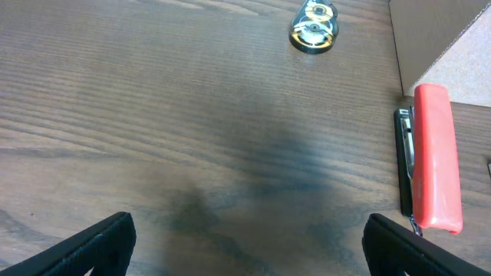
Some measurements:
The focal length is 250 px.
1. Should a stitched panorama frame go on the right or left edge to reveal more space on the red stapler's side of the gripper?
right
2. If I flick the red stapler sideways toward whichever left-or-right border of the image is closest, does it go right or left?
right
